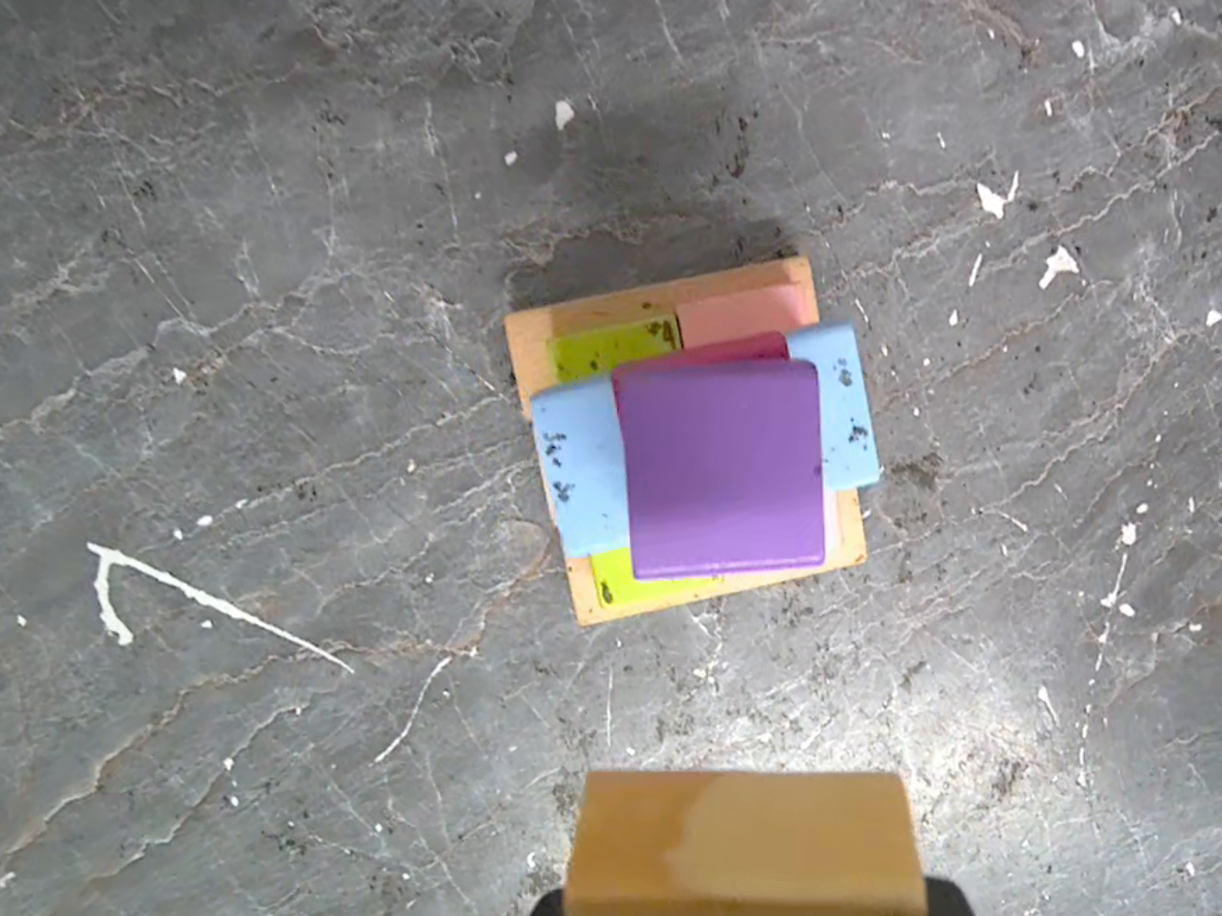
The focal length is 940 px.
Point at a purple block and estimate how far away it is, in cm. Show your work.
Pixel: (719, 426)
Edges: (715, 364), (729, 573)
Span in pixels = sqrt((729 - 715)^2 + (573 - 364)^2) = 209 px
Actual span: about 3.3 cm
Depth = focal length * actual span / span in pixels = 940 * 3.3 / 209 = 14.8 cm
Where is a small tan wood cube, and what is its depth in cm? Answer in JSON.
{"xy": [747, 902], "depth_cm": 7.8}
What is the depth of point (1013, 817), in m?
0.267
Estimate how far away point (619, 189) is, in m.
0.236
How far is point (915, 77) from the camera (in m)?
0.240
